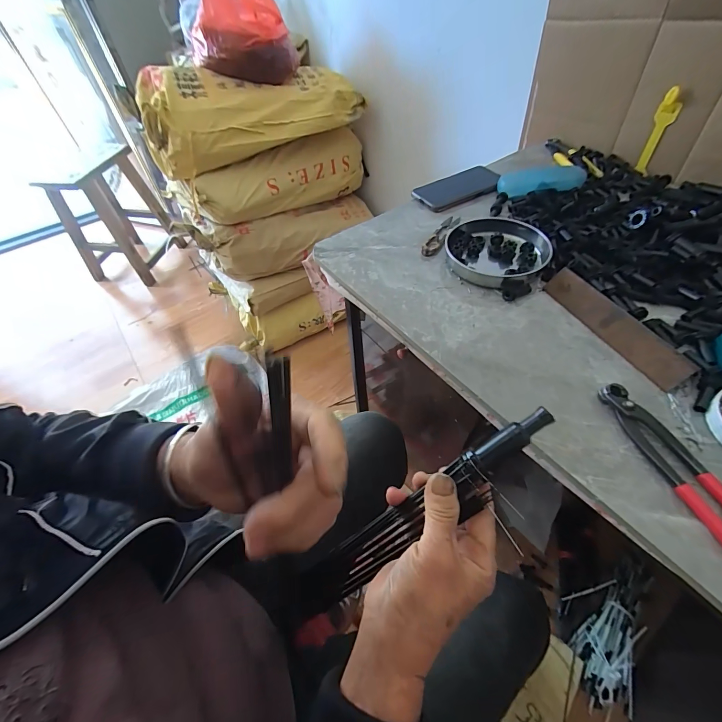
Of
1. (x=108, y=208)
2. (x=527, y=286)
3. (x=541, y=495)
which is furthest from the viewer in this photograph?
(x=108, y=208)

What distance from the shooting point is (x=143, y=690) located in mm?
185

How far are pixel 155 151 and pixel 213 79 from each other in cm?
27.0

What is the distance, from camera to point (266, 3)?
0.904 metres

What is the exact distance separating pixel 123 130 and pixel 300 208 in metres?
1.653

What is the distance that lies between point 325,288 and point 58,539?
0.504 m

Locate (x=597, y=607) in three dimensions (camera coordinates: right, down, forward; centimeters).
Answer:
(58.8, 61.2, 85.3)

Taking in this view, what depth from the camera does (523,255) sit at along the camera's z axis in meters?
0.505

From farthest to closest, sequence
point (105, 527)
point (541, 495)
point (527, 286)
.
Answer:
point (541, 495) → point (527, 286) → point (105, 527)

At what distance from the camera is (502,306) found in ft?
1.475

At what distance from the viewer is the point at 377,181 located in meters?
1.457

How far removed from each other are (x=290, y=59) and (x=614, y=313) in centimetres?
117.3

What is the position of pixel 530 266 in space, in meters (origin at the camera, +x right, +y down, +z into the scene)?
(0.239, -0.134, 0.484)

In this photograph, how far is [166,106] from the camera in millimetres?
923

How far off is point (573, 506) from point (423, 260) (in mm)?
925

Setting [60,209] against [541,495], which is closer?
[541,495]

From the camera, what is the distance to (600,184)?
621 mm

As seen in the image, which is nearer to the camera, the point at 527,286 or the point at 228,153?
the point at 527,286

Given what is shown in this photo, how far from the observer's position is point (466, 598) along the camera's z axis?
0.718 feet

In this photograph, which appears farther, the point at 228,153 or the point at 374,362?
the point at 374,362

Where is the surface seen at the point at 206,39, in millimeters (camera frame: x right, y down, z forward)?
(-427, -887, 945)

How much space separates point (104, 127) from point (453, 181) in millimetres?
2464

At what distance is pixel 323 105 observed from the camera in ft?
3.403
